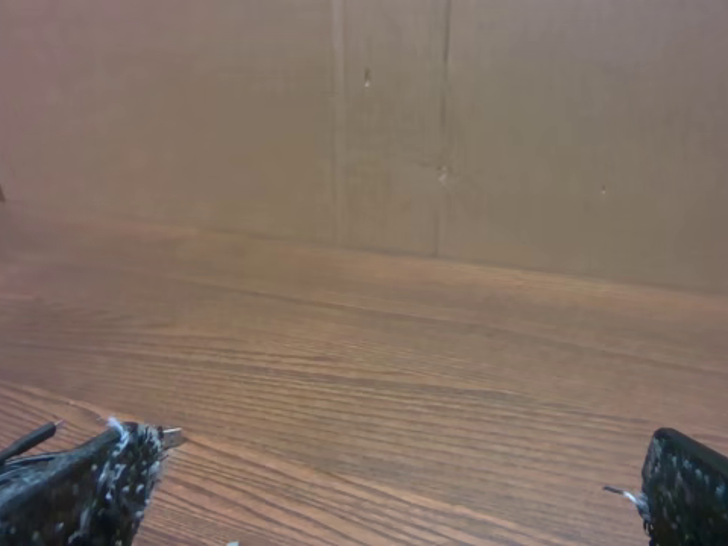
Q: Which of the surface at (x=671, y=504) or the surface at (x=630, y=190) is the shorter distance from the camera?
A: surface at (x=671, y=504)
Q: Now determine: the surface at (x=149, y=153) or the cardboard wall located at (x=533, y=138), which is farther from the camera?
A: surface at (x=149, y=153)
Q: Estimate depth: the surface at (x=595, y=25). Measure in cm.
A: 48.7
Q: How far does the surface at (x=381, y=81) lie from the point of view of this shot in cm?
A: 59.8
